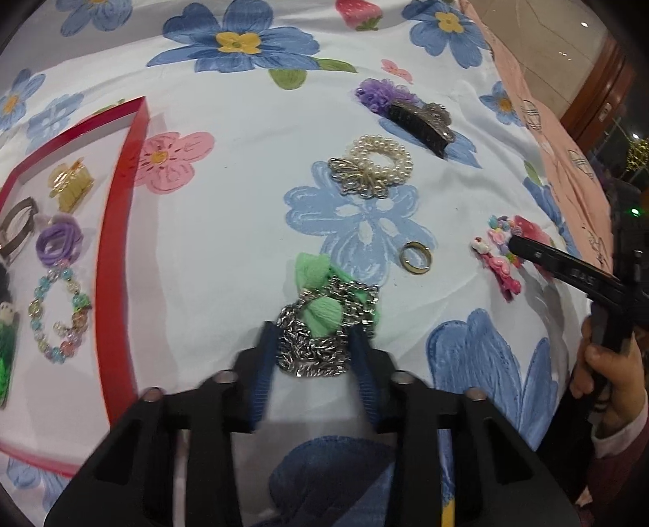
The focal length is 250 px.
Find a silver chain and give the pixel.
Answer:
[317,349]

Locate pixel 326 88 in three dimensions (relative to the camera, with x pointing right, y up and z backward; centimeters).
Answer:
(0.4, 21.7, -25.8)

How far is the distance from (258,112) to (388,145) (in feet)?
0.41

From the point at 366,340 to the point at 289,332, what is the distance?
0.04 meters

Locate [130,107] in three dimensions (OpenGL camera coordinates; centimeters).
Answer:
(-18.6, 15.4, -15.3)

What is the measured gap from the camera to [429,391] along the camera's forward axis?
0.226 ft

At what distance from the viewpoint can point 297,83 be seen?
24.5 centimetres

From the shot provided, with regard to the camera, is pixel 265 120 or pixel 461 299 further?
pixel 265 120

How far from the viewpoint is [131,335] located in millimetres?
95

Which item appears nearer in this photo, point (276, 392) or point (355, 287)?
point (276, 392)

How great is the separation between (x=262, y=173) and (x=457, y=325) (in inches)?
6.26

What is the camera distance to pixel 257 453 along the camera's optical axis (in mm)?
83

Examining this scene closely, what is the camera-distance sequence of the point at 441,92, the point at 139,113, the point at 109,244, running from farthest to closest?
the point at 441,92 > the point at 139,113 > the point at 109,244

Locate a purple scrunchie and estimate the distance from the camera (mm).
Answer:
(379,96), 257 mm

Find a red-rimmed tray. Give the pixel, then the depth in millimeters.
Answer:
(117, 251), 102 millimeters

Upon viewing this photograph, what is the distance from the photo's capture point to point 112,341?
0.08 metres

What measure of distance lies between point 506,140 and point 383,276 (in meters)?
0.53

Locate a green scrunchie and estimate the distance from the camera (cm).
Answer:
(321, 284), 13.1 cm

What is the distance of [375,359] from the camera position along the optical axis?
0.09 m

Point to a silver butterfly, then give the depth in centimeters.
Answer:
[376, 165], 19.7 centimeters

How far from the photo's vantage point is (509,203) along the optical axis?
249 mm

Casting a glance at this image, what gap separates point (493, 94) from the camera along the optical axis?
1.283 feet

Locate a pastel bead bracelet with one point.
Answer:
(60,316)
